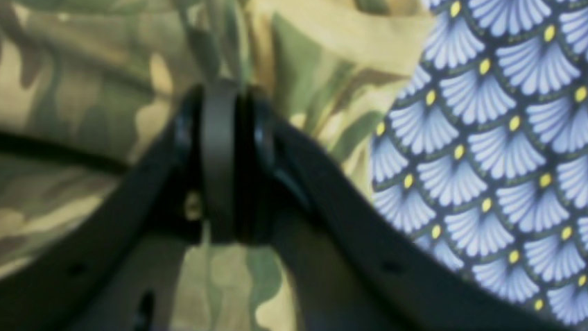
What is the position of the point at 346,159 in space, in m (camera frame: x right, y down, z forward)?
(0.021, -0.003, 0.164)

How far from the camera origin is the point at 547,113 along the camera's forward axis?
0.187 m

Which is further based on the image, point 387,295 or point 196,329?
point 196,329

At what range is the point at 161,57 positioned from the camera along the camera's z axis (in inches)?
5.40

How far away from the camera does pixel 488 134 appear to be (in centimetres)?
18.6

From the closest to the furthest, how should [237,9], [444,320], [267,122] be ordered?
1. [444,320]
2. [267,122]
3. [237,9]

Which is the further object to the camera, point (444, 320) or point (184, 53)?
point (184, 53)

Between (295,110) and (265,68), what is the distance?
0.020 meters

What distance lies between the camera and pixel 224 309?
17.7cm

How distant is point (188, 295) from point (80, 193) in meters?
0.069

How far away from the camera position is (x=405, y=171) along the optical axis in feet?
0.610

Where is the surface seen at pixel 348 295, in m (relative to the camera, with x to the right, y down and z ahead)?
(0.008, 0.021, 0.065)

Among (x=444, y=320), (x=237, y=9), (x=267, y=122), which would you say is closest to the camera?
(x=444, y=320)

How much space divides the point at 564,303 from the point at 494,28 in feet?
0.468

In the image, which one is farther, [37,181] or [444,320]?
[37,181]

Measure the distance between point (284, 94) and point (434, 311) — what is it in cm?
10.6

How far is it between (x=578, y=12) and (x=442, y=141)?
79 mm

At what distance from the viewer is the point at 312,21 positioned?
14.5 cm

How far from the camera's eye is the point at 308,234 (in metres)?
0.078

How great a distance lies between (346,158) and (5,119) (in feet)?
0.449

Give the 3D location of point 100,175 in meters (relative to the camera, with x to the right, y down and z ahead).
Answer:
(-0.078, 0.004, 0.144)

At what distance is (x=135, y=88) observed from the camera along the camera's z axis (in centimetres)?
13.8

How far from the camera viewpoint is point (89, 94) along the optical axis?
13.5 cm
